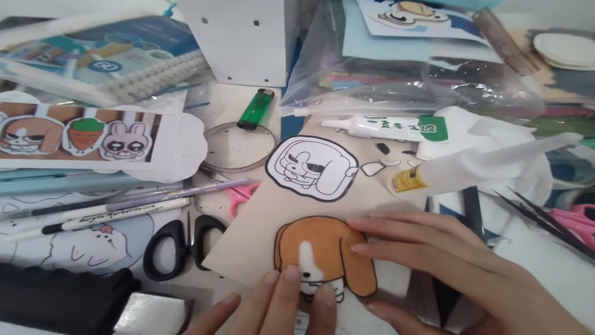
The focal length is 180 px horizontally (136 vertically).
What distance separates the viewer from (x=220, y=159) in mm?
191

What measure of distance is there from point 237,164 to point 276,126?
3.06 inches

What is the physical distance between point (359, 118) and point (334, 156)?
0.169ft

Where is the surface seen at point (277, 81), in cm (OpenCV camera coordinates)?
(-2.6, -14.8, 23.2)

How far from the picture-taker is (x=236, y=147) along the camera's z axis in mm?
201

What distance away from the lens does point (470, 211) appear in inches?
6.99

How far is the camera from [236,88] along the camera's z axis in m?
0.236

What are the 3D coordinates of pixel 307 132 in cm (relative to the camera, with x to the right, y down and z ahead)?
(1.0, -4.8, 18.6)

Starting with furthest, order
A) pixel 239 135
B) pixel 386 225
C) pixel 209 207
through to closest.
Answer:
pixel 239 135, pixel 209 207, pixel 386 225

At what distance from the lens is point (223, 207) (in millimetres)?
169

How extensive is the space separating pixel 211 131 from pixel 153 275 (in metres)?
0.175

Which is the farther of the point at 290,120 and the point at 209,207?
the point at 290,120

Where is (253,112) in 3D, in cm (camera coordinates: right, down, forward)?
(-5.0, -8.2, 20.2)

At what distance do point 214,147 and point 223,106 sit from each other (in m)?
0.078

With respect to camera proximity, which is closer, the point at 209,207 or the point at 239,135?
the point at 209,207

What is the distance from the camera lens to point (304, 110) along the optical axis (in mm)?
154

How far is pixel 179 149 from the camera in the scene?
157mm

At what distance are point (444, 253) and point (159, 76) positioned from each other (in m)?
0.298

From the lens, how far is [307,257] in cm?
12.9

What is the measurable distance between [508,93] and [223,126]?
295mm

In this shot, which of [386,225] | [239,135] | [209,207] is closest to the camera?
[386,225]

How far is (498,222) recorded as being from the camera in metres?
0.179
